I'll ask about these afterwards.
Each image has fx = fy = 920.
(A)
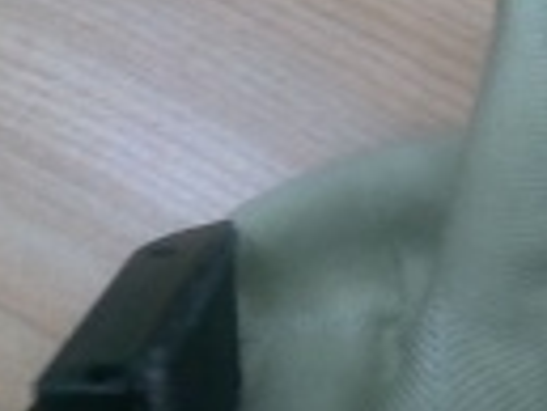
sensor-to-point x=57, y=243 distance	120 mm
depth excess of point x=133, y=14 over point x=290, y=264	41 mm
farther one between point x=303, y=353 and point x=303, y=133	Point x=303, y=133
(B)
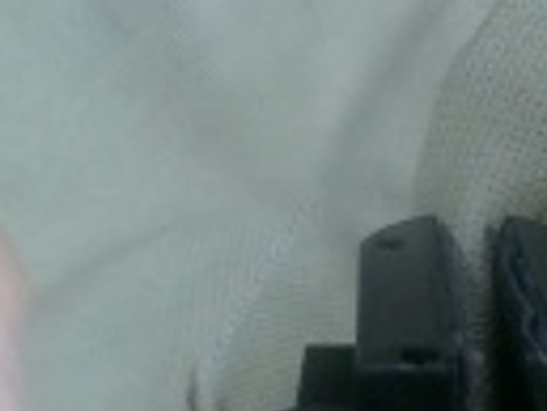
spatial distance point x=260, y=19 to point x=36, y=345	60 mm
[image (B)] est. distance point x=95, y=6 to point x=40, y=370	60 mm
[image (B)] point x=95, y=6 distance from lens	154 mm
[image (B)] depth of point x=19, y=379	136 mm
